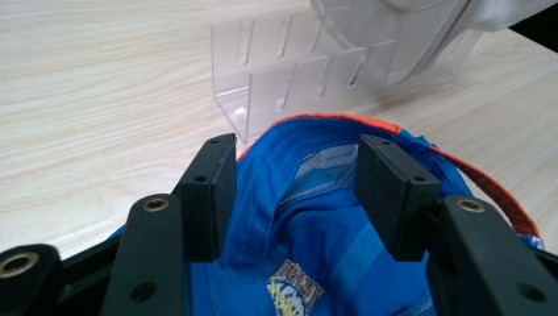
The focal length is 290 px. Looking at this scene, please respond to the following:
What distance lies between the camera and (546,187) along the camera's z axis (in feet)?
0.833

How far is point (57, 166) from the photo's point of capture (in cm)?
20.0

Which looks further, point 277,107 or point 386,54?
point 386,54

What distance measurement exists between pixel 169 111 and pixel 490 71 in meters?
0.404

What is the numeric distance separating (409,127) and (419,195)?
228 millimetres

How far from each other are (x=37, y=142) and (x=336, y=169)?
224 mm

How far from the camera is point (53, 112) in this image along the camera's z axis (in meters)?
0.231

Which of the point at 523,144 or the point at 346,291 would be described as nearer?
the point at 346,291

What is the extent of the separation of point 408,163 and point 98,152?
216 mm

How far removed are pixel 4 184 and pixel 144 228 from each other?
0.195 meters

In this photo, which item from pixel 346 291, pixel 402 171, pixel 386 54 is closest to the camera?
pixel 402 171

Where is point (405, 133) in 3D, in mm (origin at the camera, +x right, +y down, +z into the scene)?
(77, -15, 173)

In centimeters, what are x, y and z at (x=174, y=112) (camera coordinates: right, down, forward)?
(-9.1, -4.0, 24.8)

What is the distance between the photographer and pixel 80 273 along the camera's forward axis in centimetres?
6.3

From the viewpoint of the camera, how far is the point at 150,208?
0.070 m

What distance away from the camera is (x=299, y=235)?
0.165 m

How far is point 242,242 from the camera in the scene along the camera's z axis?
15.3 centimetres

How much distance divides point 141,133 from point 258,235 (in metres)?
0.140

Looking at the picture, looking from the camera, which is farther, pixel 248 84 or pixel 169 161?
pixel 248 84

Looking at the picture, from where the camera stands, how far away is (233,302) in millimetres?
150

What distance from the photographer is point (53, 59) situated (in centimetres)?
27.2

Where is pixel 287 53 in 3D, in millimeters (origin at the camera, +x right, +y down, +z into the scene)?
(8, -101, 274)

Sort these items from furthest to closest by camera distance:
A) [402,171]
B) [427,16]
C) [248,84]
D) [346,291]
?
[248,84] > [427,16] > [346,291] > [402,171]
